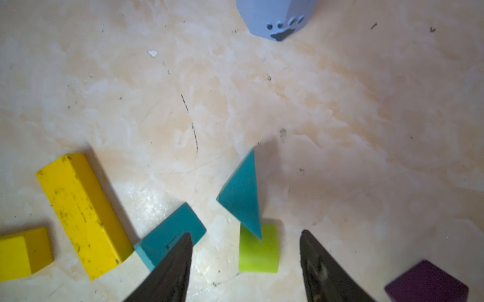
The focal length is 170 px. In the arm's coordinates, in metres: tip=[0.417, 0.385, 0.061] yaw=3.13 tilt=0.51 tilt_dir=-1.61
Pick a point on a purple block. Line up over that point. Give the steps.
Purple block: at (426, 284)
Going straight down, the gripper lands at: (243, 231)
Error right in the image ≈ 0.139 m
Error up in the image ≈ -0.042 m
Image right, in the arm's axes = (cos(yaw), sin(yaw)) = (cos(3.13), sin(3.13)) = (-1.000, 0.012)
Image up, in the arm's axes = (-sin(yaw), cos(yaw)) = (-0.012, -1.000)
Move = error right × image right + error up × image up = 0.139 × (-1.000, 0.012) + (-0.042) × (-0.012, -1.000) = (-0.138, 0.044) m
New position = tip + move = (0.417, 0.385) + (-0.138, 0.044) = (0.279, 0.429) m
Length of the move = √((-0.138)² + 0.044²) = 0.145 m
Lined up before moving (within 0.02 m)? 0.145 ≥ 0.02, so no
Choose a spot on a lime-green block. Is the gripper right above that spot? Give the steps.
Lime-green block: at (258, 252)
Going straight down, the gripper lands at: (243, 231)
Error right in the image ≈ 0.011 m
Error up in the image ≈ -0.019 m
Image right, in the arm's axes = (cos(yaw), sin(yaw)) = (cos(3.13), sin(3.13)) = (-1.000, 0.012)
Image up, in the arm's axes = (-sin(yaw), cos(yaw)) = (-0.012, -1.000)
Move = error right × image right + error up × image up = 0.011 × (-1.000, 0.012) + (-0.019) × (-0.012, -1.000) = (-0.011, 0.019) m
New position = tip + move = (0.417, 0.385) + (-0.011, 0.019) = (0.406, 0.404) m
Length of the move = √((-0.011)² + 0.019²) = 0.022 m
Lined up (within 0.02 m)? 0.022 ≥ 0.02, so no
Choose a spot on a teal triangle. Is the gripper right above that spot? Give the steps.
Teal triangle: at (237, 197)
Going straight down, the gripper lands at: (243, 231)
Error right in the image ≈ -0.004 m
Error up in the image ≈ 0.021 m
Image right, in the arm's axes = (cos(yaw), sin(yaw)) = (cos(3.13), sin(3.13)) = (-1.000, 0.012)
Image up, in the arm's axes = (-sin(yaw), cos(yaw)) = (-0.012, -1.000)
Move = error right × image right + error up × image up = -0.004 × (-1.000, 0.012) + 0.021 × (-0.012, -1.000) = (0.004, -0.021) m
New position = tip + move = (0.417, 0.385) + (0.004, -0.021) = (0.421, 0.364) m
Length of the move = √(0.004² + (-0.021)²) = 0.021 m
Lined up (within 0.02 m)? 0.021 ≥ 0.02, so no
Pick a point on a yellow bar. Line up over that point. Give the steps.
Yellow bar: at (68, 179)
Going straight down, the gripper lands at: (243, 231)
Error right in the image ≈ -0.135 m
Error up in the image ≈ 0.028 m
Image right, in the arm's axes = (cos(yaw), sin(yaw)) = (cos(3.13), sin(3.13)) = (-1.000, 0.012)
Image up, in the arm's axes = (-sin(yaw), cos(yaw)) = (-0.012, -1.000)
Move = error right × image right + error up × image up = -0.135 × (-1.000, 0.012) + 0.028 × (-0.012, -1.000) = (0.135, -0.030) m
New position = tip + move = (0.417, 0.385) + (0.135, -0.030) = (0.552, 0.355) m
Length of the move = √(0.135² + (-0.030)²) = 0.138 m
Lined up before moving (within 0.02 m)? 0.138 ≥ 0.02, so no
